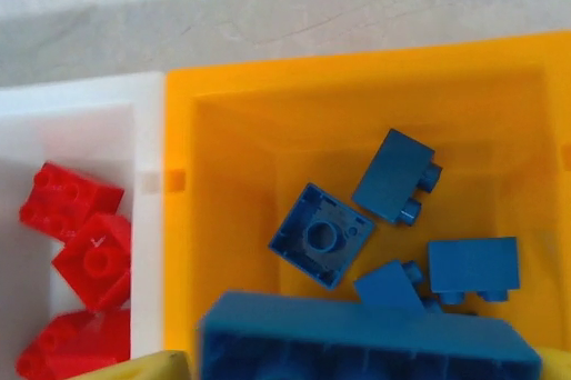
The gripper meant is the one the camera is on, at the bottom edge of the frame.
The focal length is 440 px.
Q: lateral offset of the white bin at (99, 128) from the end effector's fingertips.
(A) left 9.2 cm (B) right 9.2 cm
(A) left 9.2 cm
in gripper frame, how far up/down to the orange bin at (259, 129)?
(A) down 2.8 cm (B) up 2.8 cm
(B) up 2.8 cm
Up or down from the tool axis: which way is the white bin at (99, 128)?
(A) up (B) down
(A) up
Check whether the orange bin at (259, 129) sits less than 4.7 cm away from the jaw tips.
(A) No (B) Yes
(A) No
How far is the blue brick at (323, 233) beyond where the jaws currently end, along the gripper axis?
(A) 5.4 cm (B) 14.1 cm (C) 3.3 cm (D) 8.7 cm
(D) 8.7 cm
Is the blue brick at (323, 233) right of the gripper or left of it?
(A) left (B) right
(A) left
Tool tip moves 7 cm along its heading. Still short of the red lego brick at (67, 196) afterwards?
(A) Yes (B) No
(A) Yes
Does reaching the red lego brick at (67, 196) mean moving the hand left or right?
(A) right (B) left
(B) left
